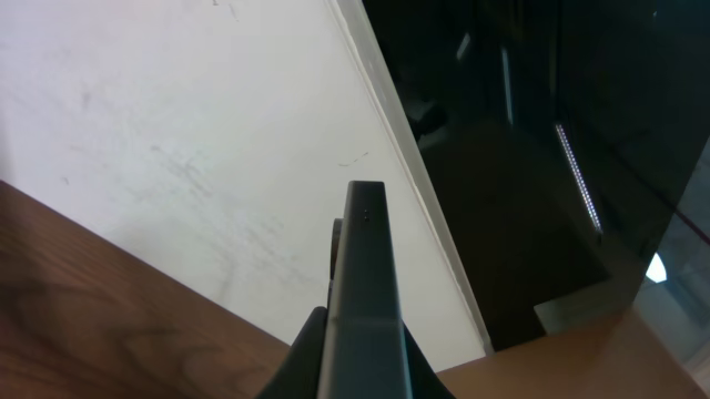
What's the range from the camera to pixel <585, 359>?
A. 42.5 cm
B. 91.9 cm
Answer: B
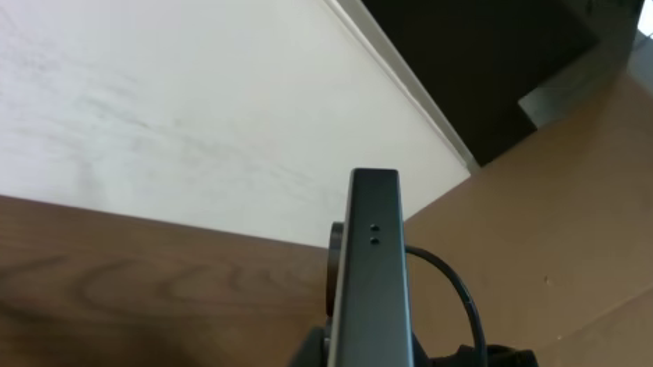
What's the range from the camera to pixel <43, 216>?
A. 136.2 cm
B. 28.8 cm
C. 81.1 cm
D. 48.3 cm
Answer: D
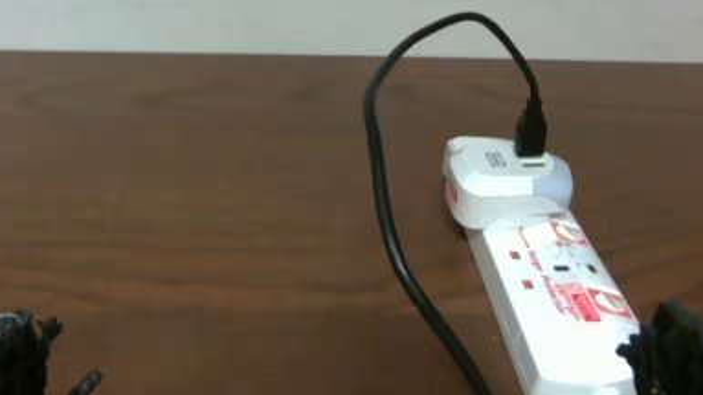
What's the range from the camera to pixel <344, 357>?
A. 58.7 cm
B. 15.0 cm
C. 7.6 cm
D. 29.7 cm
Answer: D
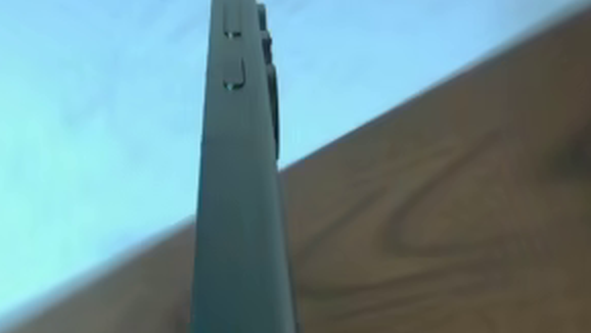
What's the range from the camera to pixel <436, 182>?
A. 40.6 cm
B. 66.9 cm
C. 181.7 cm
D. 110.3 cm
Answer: A
